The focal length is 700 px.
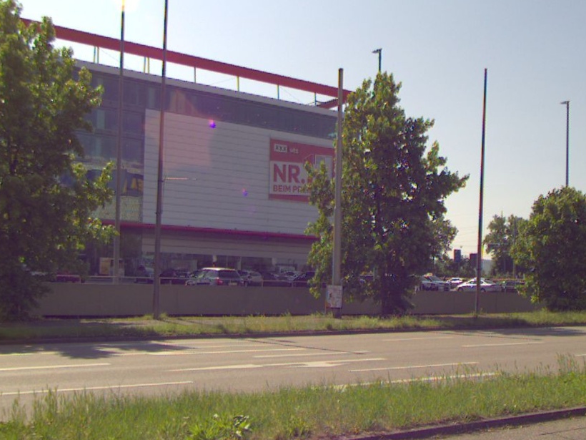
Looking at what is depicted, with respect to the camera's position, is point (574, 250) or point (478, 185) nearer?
point (478, 185)

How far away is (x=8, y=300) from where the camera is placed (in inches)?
873

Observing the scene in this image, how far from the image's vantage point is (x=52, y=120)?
22.7m

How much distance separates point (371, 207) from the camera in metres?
34.7

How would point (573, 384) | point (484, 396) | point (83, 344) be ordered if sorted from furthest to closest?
1. point (83, 344)
2. point (573, 384)
3. point (484, 396)

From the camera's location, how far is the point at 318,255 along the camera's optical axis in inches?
1336

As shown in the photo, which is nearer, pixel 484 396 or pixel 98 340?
pixel 484 396

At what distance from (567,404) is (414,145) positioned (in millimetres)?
23368

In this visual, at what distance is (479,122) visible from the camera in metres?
34.3

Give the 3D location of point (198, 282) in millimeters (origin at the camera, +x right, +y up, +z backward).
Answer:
(-4385, -2803, -32279)

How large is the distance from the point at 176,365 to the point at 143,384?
235cm

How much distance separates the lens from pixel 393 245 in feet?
95.9

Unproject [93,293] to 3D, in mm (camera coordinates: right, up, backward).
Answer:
(-8419, -3001, -29373)

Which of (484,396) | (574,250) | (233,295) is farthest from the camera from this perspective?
(574,250)

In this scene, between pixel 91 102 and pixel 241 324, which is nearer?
pixel 241 324

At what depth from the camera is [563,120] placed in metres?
49.7

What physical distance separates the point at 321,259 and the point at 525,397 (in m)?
22.3

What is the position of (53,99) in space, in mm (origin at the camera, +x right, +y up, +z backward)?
(-8429, 4029, -24884)

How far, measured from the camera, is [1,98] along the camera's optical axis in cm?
2196

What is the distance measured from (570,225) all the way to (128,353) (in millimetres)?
30554

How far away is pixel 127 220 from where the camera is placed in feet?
261

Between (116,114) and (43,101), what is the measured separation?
20.5 feet

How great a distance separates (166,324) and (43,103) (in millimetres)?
10009
